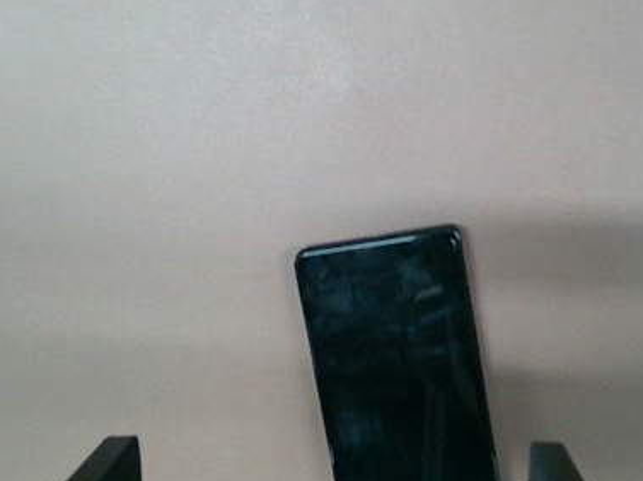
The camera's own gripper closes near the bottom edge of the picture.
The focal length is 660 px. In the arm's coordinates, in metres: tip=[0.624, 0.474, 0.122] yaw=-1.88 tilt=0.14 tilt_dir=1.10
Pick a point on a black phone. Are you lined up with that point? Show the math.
Black phone: at (386, 301)
Going straight down, the gripper lands at: (393, 332)
Error right in the picture ~ -0.002 m
Error up in the picture ~ 0.014 m
Picture right, in the arm's axes = (cos(yaw), sin(yaw)) = (cos(-1.88), sin(-1.88)) = (-0.304, -0.953)
Picture up, in the arm's axes = (-sin(yaw), cos(yaw)) = (0.953, -0.304)
Move = error right * picture right + error up * picture up = -0.002 * (-0.304, -0.953) + 0.014 * (0.953, -0.304) = (0.014, -0.002) m
Goal = tip + move = (0.624, 0.474) + (0.014, -0.002) = (0.638, 0.472) m
Length of the move = sqrt(0.014**2 + (-0.002)**2) = 0.014 m
Lined up (within 0.02 m)? 0.014 < 0.02, so yes
